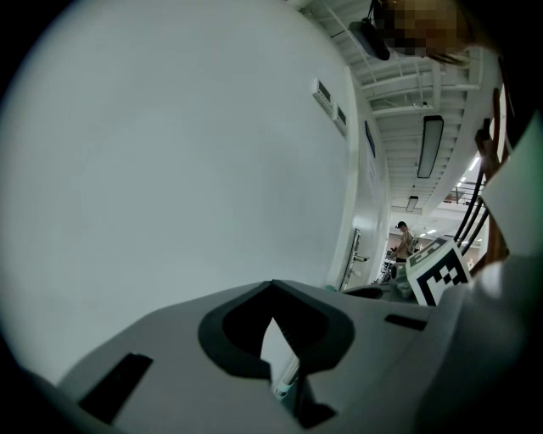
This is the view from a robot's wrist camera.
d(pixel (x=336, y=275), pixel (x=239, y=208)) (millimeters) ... 394
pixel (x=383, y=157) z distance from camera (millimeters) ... 1164
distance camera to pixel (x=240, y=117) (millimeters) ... 151
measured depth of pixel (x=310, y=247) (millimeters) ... 288
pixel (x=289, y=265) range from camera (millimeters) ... 246
